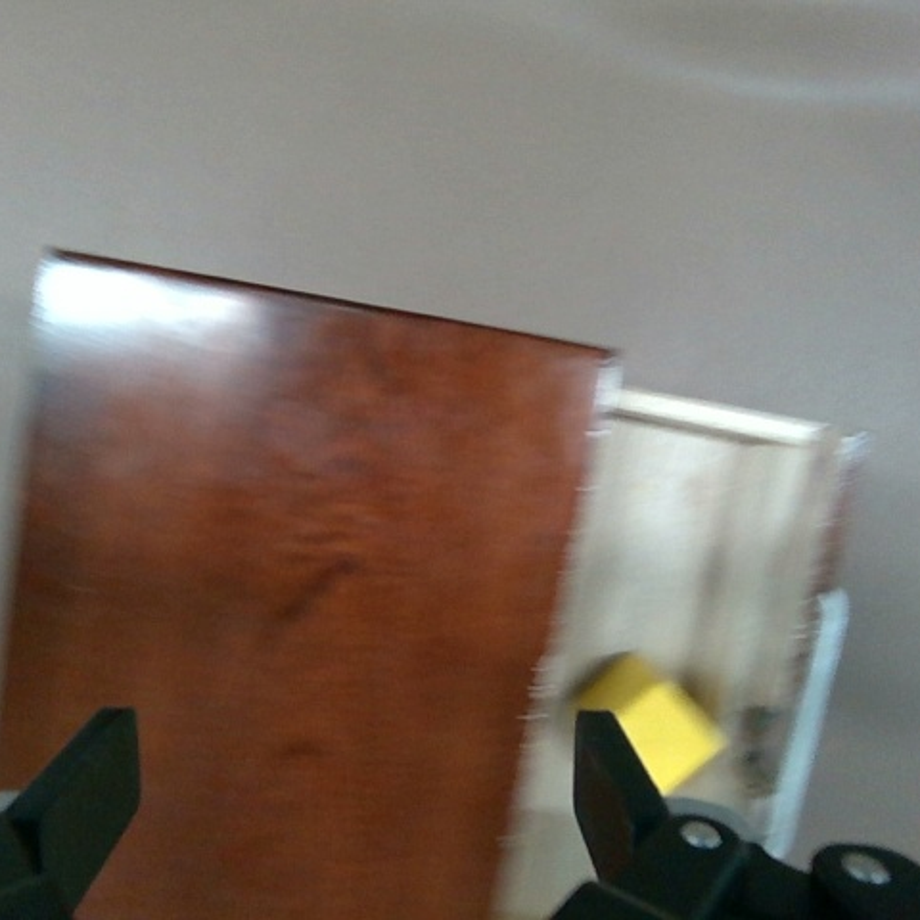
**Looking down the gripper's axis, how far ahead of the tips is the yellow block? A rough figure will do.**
21 cm.

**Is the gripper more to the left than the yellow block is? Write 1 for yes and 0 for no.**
1

